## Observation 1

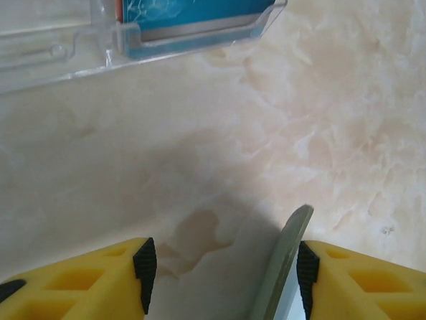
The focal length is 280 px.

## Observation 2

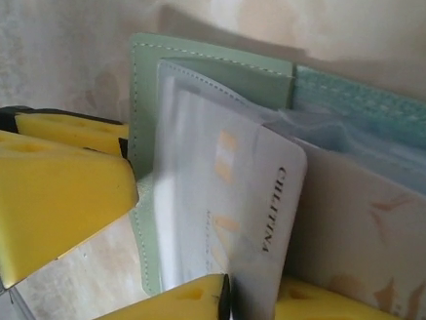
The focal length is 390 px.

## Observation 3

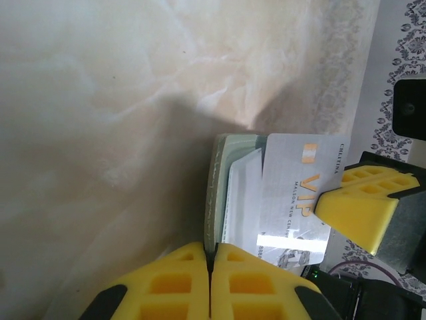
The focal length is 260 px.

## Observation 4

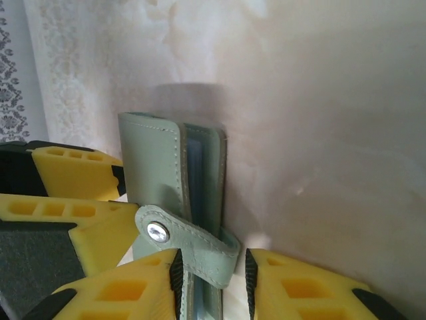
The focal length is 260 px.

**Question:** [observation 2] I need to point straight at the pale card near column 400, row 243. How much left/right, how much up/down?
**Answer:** Just 1.0 inches to the right and 1.2 inches up.

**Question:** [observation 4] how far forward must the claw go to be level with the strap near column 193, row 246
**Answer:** It's 0.4 inches.

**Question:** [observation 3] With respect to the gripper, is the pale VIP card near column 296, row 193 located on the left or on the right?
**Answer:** Right, that's it.

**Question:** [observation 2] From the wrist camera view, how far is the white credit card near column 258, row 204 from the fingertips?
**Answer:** Approximately 1.1 inches.

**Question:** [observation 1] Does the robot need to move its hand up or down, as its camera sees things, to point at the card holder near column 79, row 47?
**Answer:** Go up to aim at the card holder near column 79, row 47.

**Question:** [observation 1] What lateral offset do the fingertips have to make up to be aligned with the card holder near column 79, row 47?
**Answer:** Around 2.8 inches to the left.

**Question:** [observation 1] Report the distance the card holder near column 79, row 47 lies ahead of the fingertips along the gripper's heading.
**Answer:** 2.9 inches ahead.

